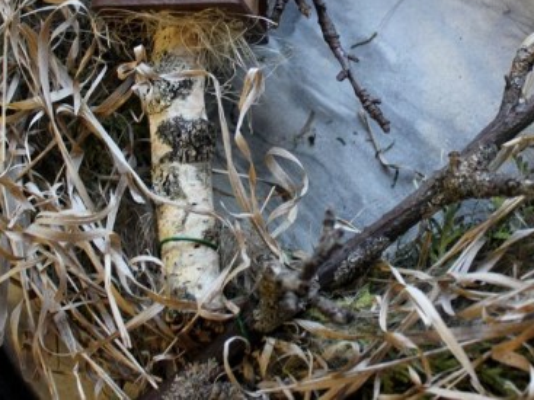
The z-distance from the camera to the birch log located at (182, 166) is 68.4 centimeters.
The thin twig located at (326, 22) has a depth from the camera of 70.9 centimeters.
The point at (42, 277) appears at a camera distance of 66.6 centimeters.
